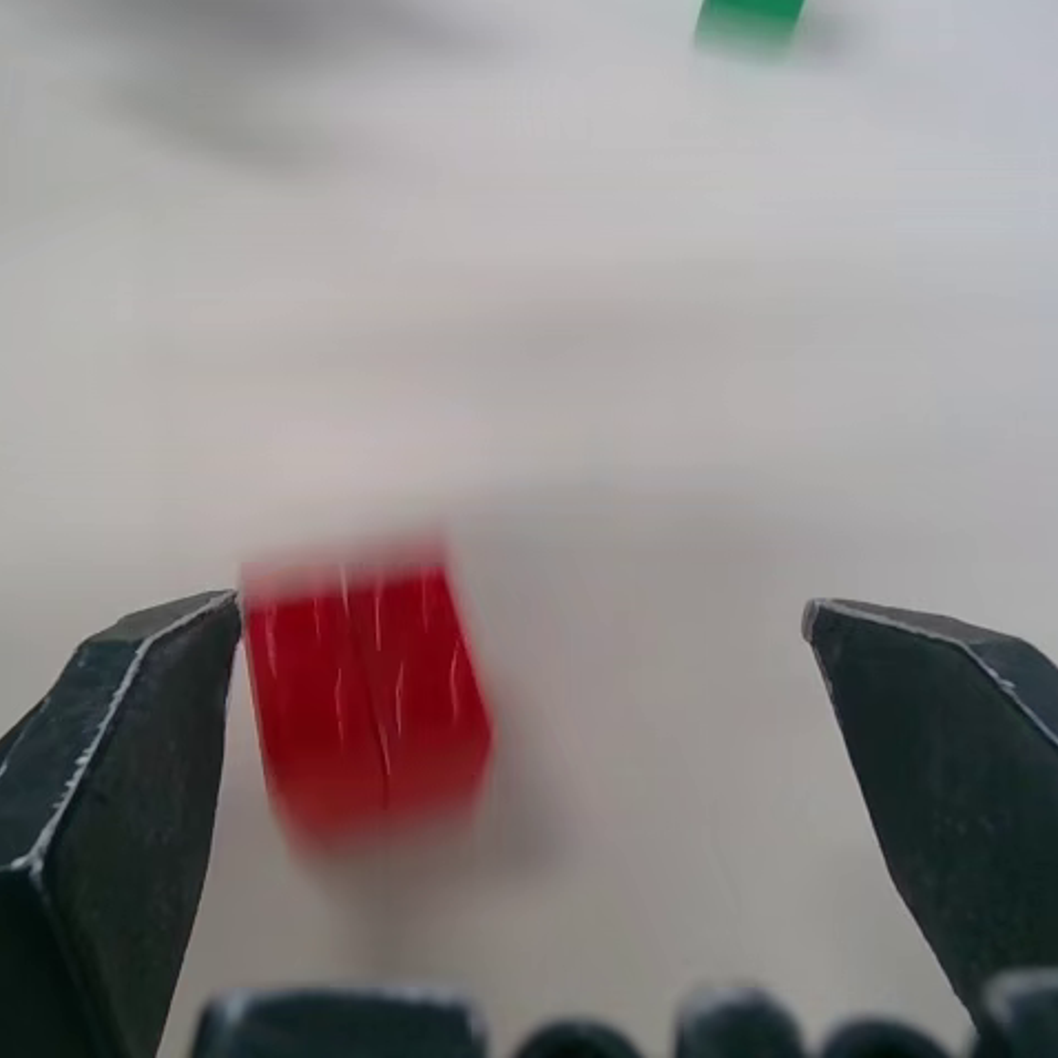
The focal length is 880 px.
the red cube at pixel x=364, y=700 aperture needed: 1.2 inches.
